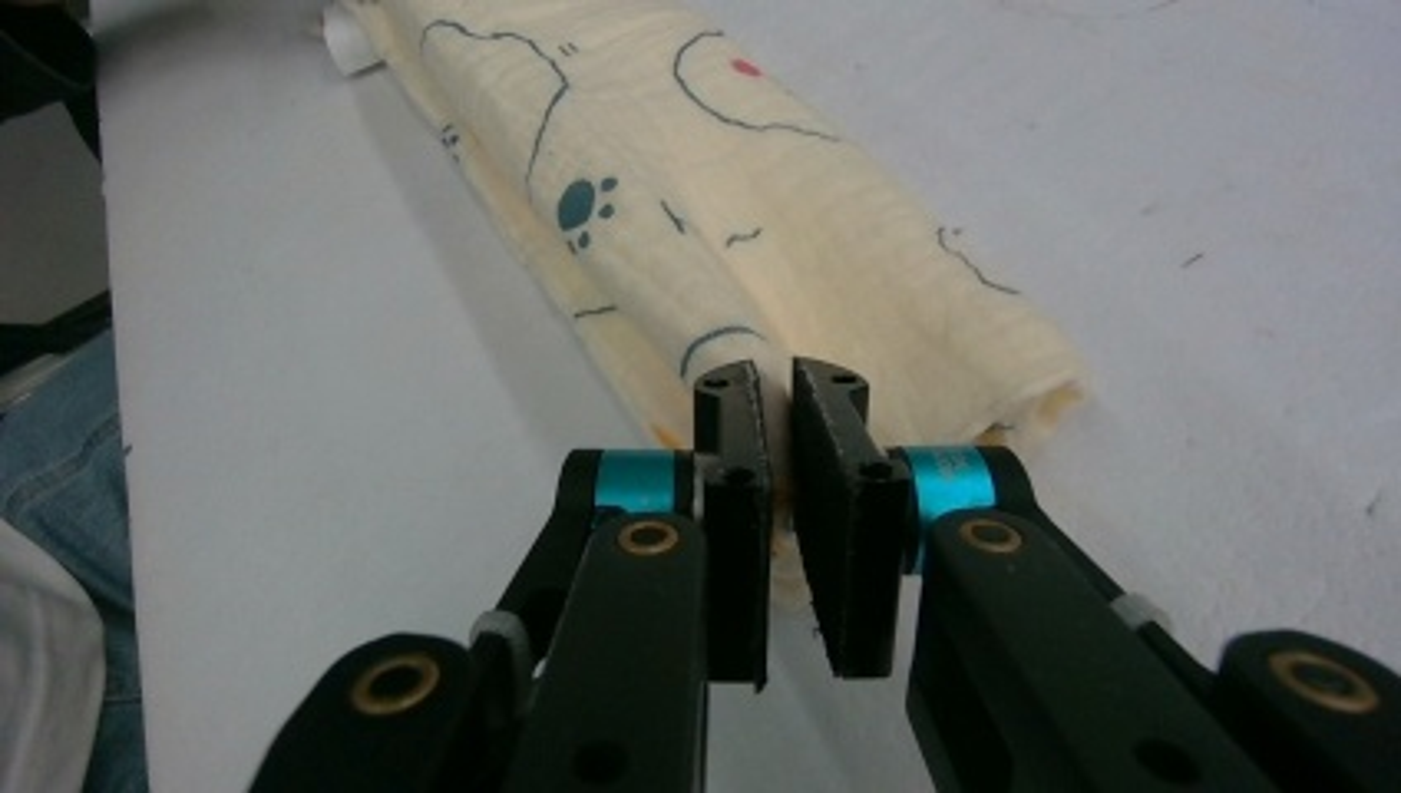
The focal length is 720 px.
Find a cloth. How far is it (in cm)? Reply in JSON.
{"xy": [718, 236], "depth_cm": 15.2}
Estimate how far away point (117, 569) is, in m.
0.292
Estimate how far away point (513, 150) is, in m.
0.180
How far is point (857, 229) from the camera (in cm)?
14.0
